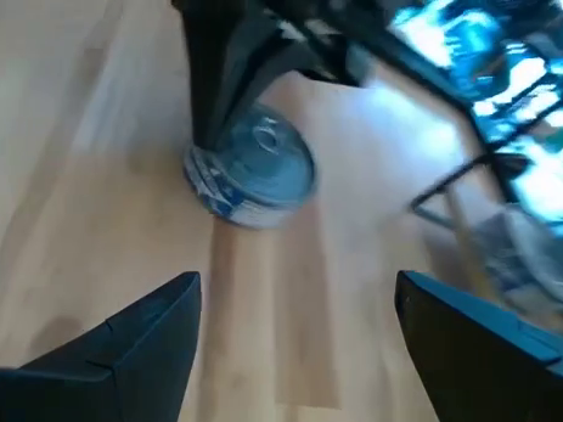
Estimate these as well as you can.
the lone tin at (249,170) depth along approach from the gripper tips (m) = 0.141
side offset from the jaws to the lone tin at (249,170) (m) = 0.021 left
